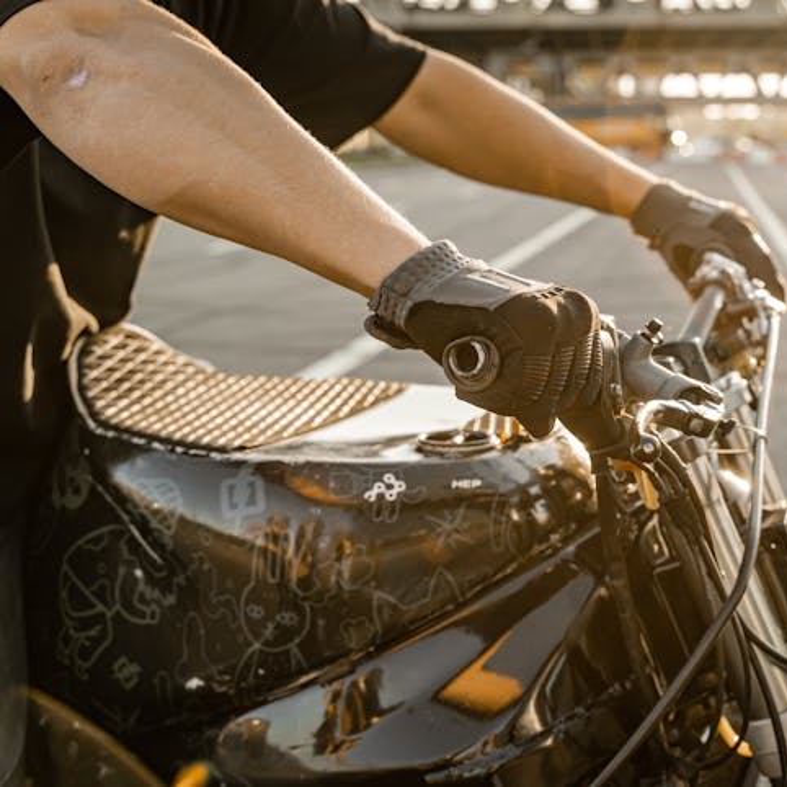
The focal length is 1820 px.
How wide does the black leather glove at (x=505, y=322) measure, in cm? 10
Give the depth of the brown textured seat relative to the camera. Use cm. 177
